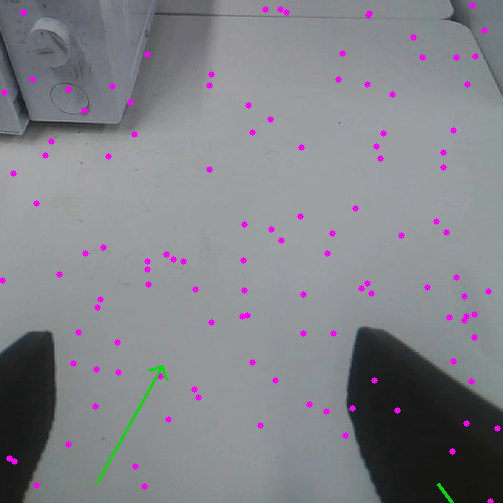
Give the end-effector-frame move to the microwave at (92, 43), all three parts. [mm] left 87 / up 61 / forward 388
